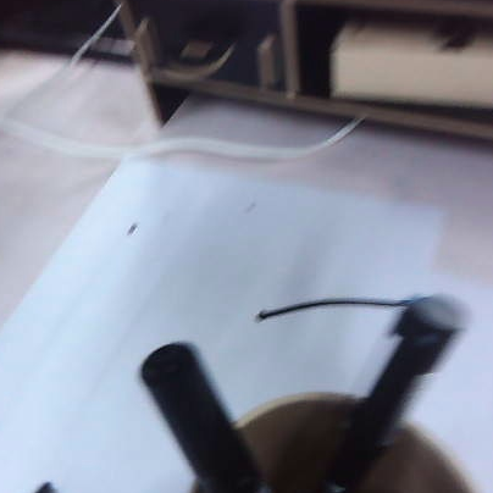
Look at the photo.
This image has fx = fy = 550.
Input: Measuring distance in pixels from the image's bottom edge, which of the slimmer black pen at [393, 377] or the paper cup at [424, 469] is farther?
Output: the slimmer black pen
Input: Which side of the slimmer black pen at [393, 377], right or left from the camera's view, can a gripper come in from sideways with no risk of bumping the marker at [210, 438]?
Output: right
Input: To slide the marker at [210, 438] until it touches the paper cup at [424, 469], which way, right or left, must the marker at [210, 438] be pushed as seen in the image?
Output: right
Input: If the slimmer black pen at [393, 377] were reflected across the gripper in the camera view, which side of the gripper would it end up on, right or left?
Output: left
